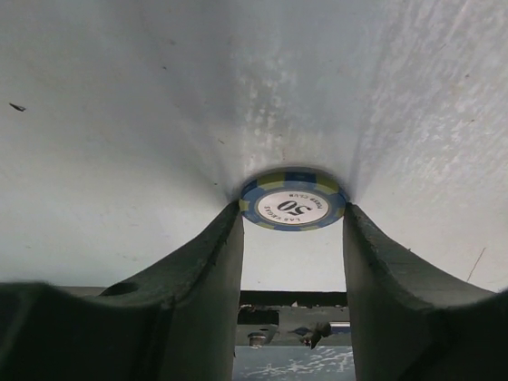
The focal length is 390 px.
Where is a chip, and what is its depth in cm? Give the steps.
Pixel: (291, 200)
Endpoints: (239, 201), (346, 201)
Apparent size = 346 − 239 = 107 px
Real size ≈ 3.9 cm
Distance from the camera = focal length × real size / apparent size = 390 × 3.9 / 107 = 14.2 cm
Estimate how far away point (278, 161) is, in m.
0.126
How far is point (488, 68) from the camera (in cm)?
9.6
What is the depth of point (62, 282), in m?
0.214
